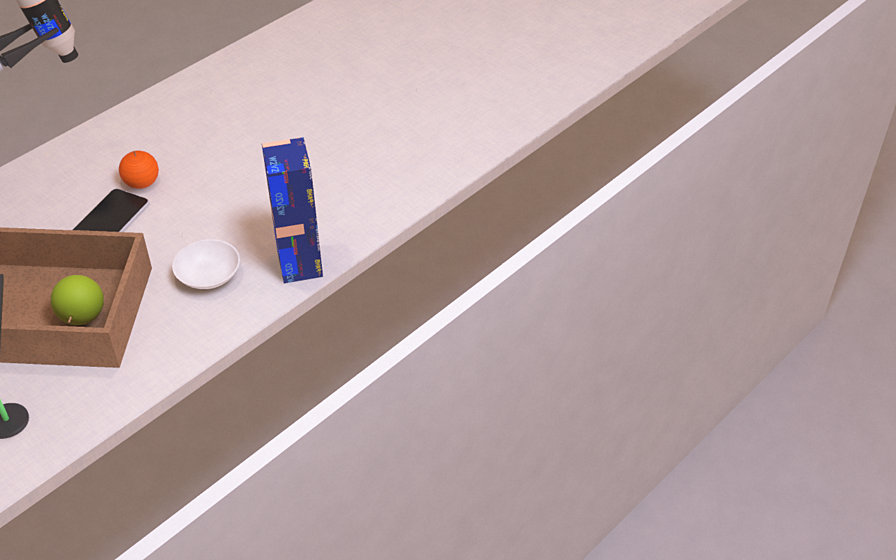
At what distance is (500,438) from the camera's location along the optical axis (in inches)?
66.81

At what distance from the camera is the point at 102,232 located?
5.805 feet

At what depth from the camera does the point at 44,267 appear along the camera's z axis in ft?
5.973

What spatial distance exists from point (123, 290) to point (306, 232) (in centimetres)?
27.4

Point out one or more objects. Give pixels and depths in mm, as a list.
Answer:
- box (293, 208): 1697 mm
- bowl (206, 264): 1823 mm

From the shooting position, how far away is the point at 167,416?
254.6 cm

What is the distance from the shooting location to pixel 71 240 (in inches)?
69.93

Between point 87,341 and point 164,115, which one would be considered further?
point 164,115

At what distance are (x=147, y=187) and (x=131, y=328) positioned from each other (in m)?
0.314

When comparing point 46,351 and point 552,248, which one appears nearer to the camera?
point 552,248

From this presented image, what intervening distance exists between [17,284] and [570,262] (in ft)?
2.778

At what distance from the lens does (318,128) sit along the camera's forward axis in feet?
6.759

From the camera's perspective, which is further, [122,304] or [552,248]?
[122,304]

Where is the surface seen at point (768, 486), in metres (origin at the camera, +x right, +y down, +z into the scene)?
(0.657, 0.423, 2.420)

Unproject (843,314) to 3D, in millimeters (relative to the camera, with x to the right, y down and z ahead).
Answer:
(921, 81, 2751)

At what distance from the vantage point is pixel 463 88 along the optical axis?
7.018 feet

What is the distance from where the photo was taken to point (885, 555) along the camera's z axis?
2.309 metres

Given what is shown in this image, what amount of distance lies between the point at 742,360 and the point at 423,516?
1.018 m
